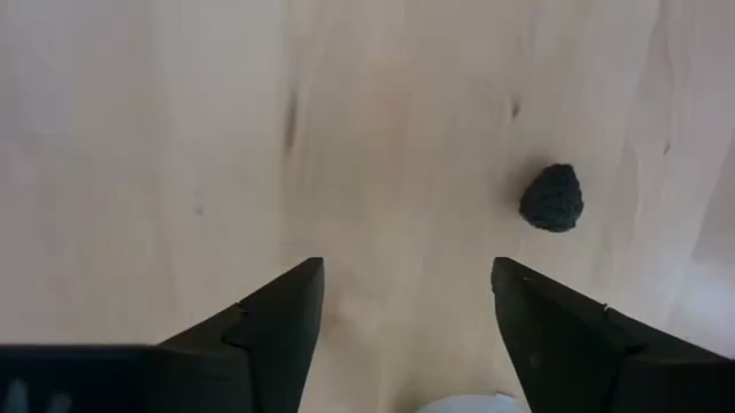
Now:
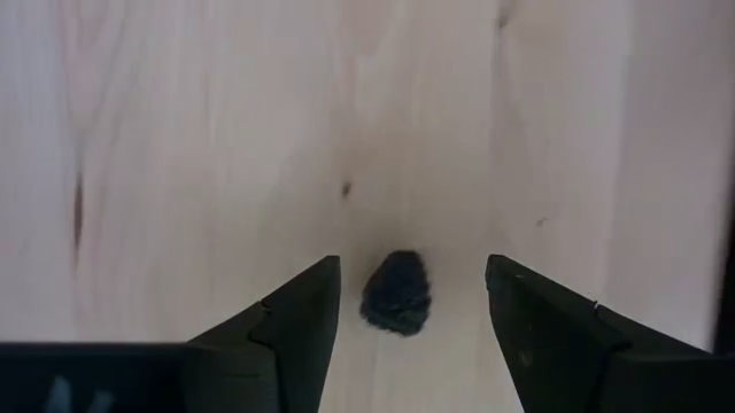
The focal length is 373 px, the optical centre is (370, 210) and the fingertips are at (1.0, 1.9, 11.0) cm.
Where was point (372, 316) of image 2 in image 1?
[531, 217]
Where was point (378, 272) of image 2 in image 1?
[534, 183]
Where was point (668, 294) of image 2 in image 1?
out of view
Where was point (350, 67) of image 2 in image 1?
out of view
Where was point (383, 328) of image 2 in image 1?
[540, 227]
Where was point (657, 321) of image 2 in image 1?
out of view
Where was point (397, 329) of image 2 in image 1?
[554, 228]
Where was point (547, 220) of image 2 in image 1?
[672, 148]
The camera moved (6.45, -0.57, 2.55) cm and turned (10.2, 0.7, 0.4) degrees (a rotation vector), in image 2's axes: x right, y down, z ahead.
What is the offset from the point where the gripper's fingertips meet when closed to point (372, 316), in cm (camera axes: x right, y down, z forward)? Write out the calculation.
In image 1: (531, 217)
Lens distortion: small
Corrected for the turn = (531, 217) rotated by (-10.2, -0.7, -0.4) degrees = (529, 283)
Parallax in x = 529 - 372 = 157 px
Pixels from centre = 529 - 370 = 159 px
Depth = (focal length · move right - pixels from centre · move ahead) / parallax = (373 · 6.45 - 159 · 2.55) / 157 = (2405.85 - 405.45) / 157 = 2000.4 / 157 = 12.7 cm
Right of the camera = (x - centre x) · depth / focal length = (372 - 370) · 12.7 / 373 = 0.1 cm
Down from the camera = (y - centre y) · depth / focal length = (316 - 210) · 12.7 / 373 = 3.6 cm
From the fingertips = (right, down, depth) - fingertips = (0.1, 3.6, 12.7) - (1.0, 1.9, 11.0) = (-0.9, 1.7, 1.7) cm
Between the fingers? no
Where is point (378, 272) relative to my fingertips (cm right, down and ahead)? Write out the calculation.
In image 1: (534, 183)
Lens distortion: small
Corrected for the turn = (534, 183) rotated by (-10.2, -0.7, -0.4) degrees = (529, 248)
Parallax in x = 529 - 378 = 151 px
Pixels from centre = 529 - 370 = 159 px
Depth = (focal length · move right - pixels from centre · move ahead) / parallax = (373 · 6.45 - 159 · 2.55) / 151 = (2405.85 - 405.45) / 151 = 2000.4 / 151 = 13.2 cm
Right of the camera = (x - centre x) · depth / focal length = (378 - 370) · 13.2 / 373 = 0.3 cm
Down from the camera = (y - centre y) · depth / focal length = (272 - 210) · 13.2 / 373 = 2.2 cm
From the fingertips = (right, down, depth) - fingertips = (0.3, 2.2, 13.2) - (1.0, 1.9, 11.0) = (-0.7, 0.3, 2.2) cm
Between the fingers? no
